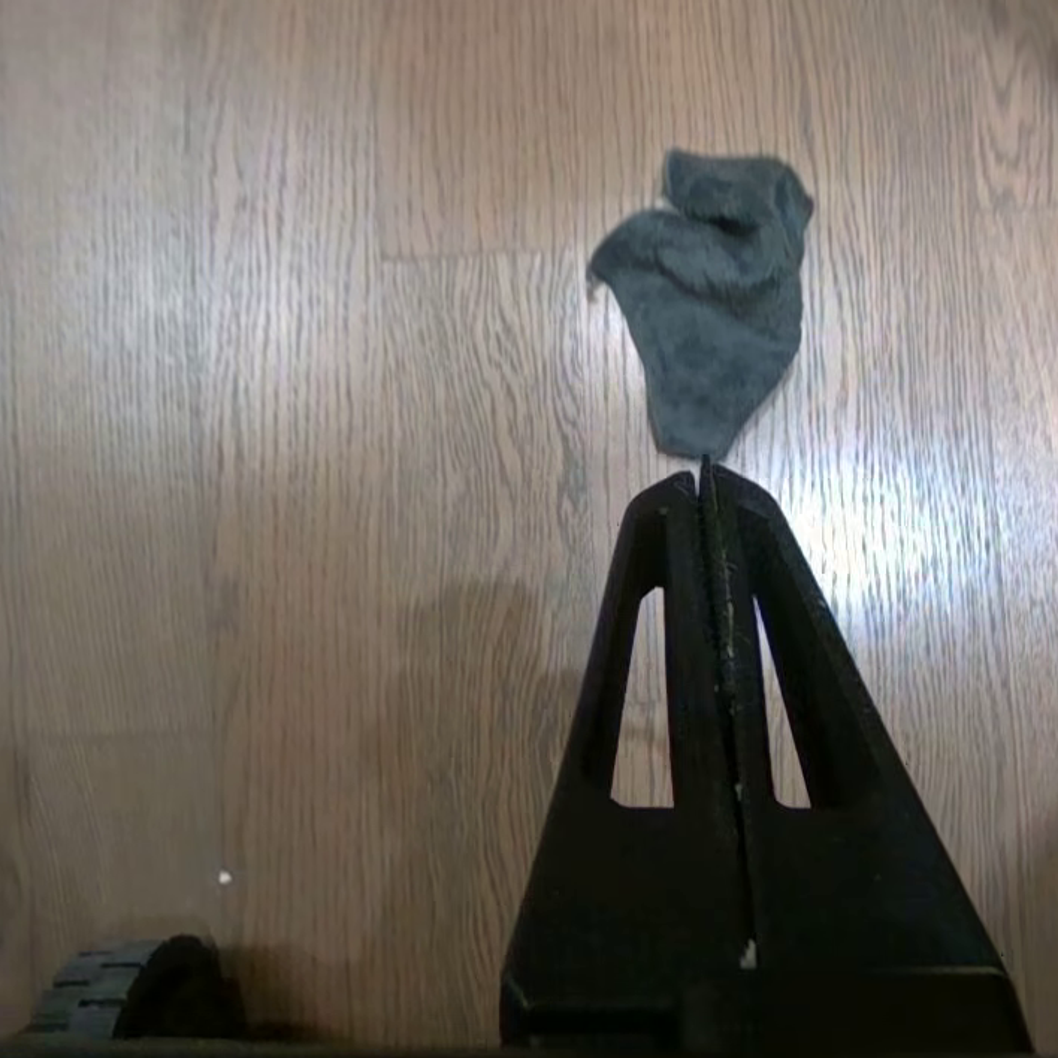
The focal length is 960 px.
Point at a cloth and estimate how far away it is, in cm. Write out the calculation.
Location: (716, 305)
Edge pixels: (615, 298), (801, 314)
Span in pixels = √((801 - 615)² + (314 - 298)²) = 187 px
True span ≈ 11.7 cm
Distance from the camera = focal length × true span / span in pixels = 960 × 11.7 / 187 = 60.1 cm
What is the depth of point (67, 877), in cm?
61.2
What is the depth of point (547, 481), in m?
0.60
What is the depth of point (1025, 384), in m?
0.59
